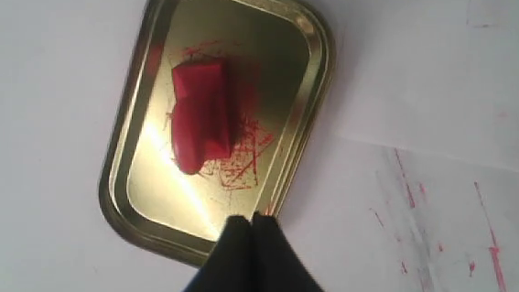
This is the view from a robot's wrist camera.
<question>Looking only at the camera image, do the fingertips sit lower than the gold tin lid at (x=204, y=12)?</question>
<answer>Yes.</answer>
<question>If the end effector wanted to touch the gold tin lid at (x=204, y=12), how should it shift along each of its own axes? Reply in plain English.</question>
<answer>To get to the gold tin lid at (x=204, y=12): 1.9 centimeters left, 5.0 centimeters up and 10.4 centimeters forward.</answer>
